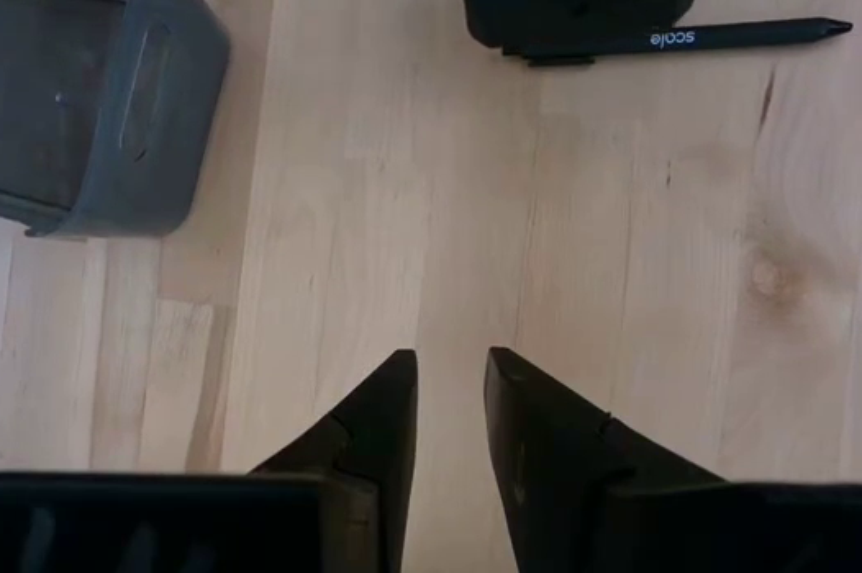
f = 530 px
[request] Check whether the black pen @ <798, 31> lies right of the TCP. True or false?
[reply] true
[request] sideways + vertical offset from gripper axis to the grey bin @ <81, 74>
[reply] left by 187 mm, up by 65 mm
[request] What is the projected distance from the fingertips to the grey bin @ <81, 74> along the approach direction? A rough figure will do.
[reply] 214 mm
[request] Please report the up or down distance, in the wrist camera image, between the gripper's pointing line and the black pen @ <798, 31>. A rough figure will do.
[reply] up by 80 mm
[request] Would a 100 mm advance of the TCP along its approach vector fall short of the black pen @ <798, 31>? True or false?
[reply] true
